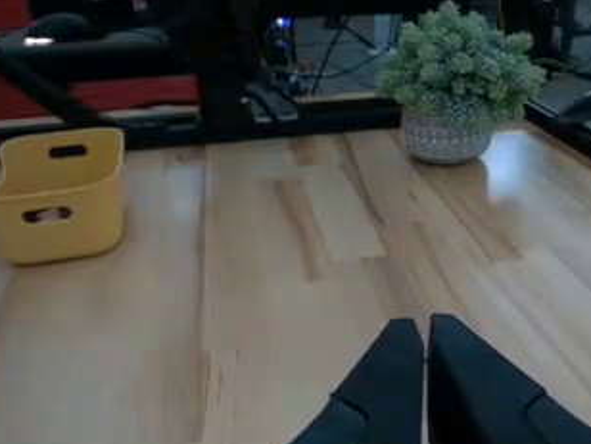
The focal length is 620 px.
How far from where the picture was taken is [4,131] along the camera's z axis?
0.743 m

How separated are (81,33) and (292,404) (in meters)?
0.883

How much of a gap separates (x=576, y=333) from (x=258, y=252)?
234 mm

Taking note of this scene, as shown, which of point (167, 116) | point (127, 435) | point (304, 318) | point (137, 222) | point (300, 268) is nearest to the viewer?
point (127, 435)

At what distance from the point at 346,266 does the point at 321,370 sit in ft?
0.391

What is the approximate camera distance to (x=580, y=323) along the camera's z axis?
36.7cm

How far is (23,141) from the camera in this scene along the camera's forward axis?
0.573m

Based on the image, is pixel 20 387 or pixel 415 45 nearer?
pixel 20 387

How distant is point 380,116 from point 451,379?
2.269 ft

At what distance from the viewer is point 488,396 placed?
7.2 centimetres

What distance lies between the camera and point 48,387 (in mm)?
351

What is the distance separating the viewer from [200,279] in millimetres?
449

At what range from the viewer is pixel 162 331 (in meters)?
0.391

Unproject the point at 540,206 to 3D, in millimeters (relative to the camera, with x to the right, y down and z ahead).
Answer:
(211, -13, 524)

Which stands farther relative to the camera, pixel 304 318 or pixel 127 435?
pixel 304 318

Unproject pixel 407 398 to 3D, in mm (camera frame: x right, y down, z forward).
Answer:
(13, 21, 72)

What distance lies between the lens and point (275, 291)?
42.8 centimetres

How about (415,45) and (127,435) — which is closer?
(127,435)

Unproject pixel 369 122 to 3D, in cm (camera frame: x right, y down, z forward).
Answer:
(9.0, -11.9, 74.8)

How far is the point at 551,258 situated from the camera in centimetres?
44.0

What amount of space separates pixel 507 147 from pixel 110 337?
0.463 metres

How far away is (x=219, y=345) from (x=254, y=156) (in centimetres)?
33.9

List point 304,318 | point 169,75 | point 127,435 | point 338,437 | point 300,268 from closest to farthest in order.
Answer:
point 338,437, point 127,435, point 304,318, point 300,268, point 169,75
